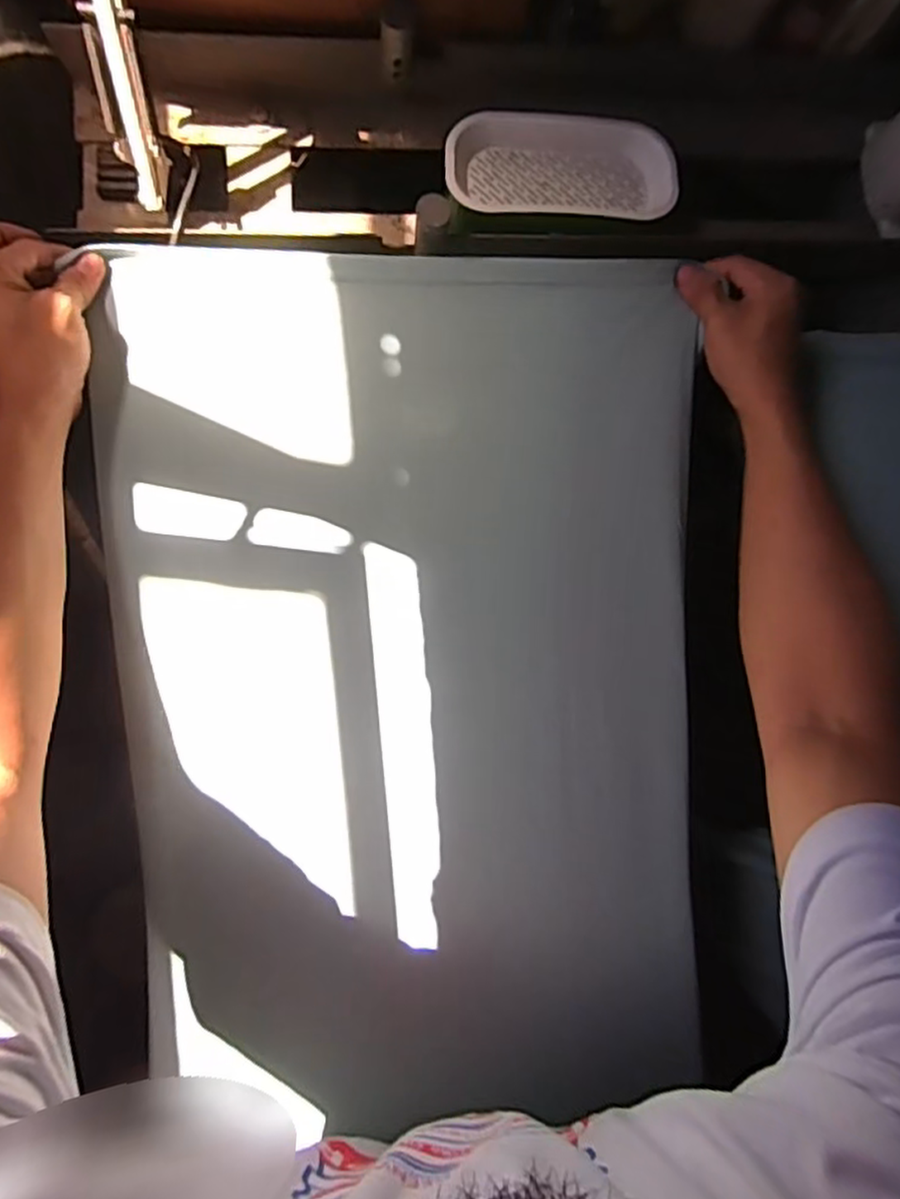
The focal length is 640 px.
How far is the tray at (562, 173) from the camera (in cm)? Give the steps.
Opposite edges: (444, 160), (677, 171)
Physical size ~ 18.1 cm
Size in the image = sqrt((677 - 444)**2 + (171 - 160)**2) = 233 px
Depth = focal length * physical size / size in the image = 640 * 18.1 / 233 = 49.7 cm
